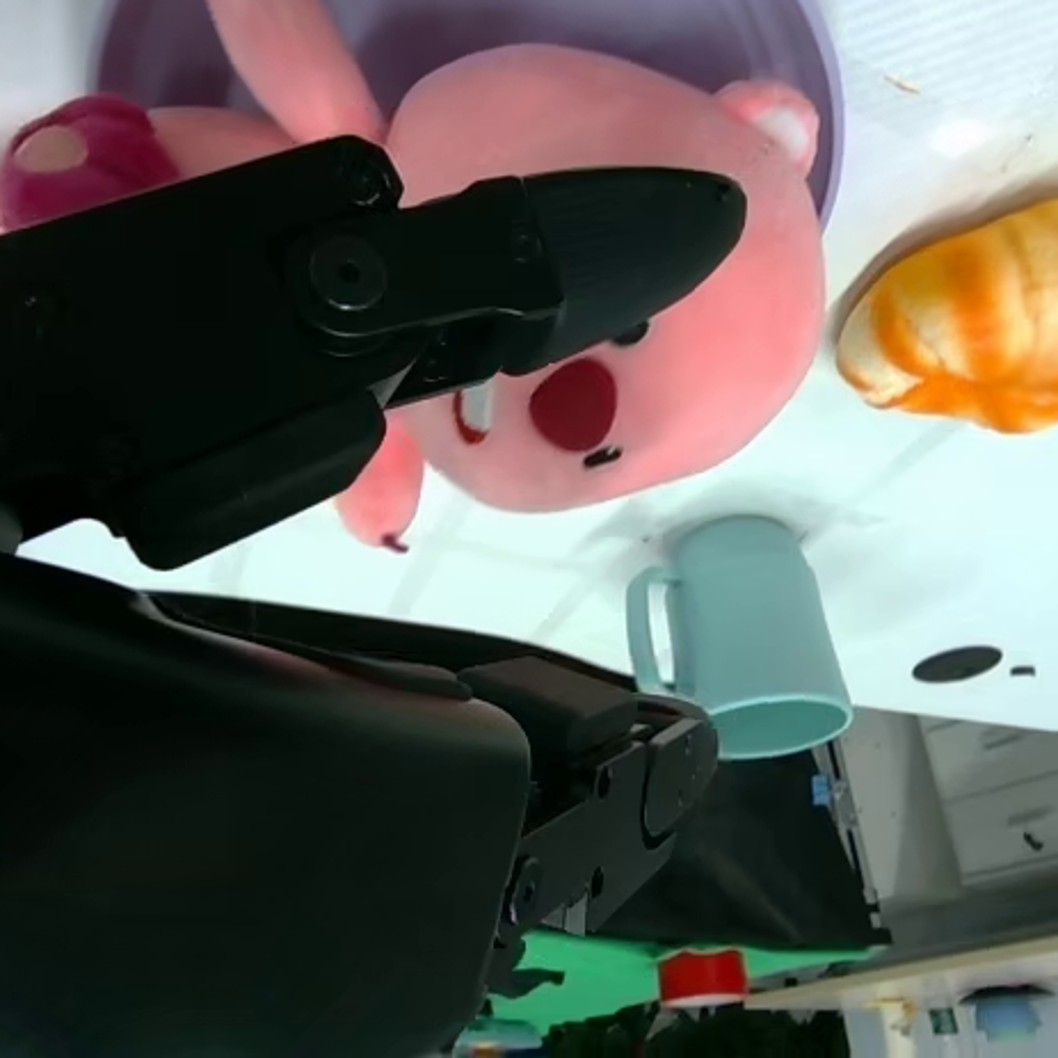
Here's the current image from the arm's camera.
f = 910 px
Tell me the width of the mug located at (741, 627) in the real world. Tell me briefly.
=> Just about 9.0 cm.
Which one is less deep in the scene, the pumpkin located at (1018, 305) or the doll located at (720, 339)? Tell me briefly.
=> The doll is closer.
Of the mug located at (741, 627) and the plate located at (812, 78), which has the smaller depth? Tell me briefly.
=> The plate is nearer the lens.
